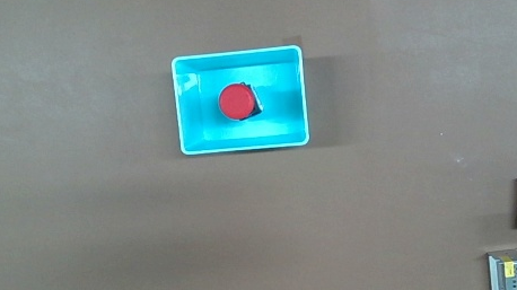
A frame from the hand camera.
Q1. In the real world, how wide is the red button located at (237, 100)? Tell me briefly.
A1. The width of the red button located at (237, 100) is 41mm.

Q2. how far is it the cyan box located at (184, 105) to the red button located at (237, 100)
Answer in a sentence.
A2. Measured point to point, the cyan box located at (184, 105) and the red button located at (237, 100) are 76mm apart.

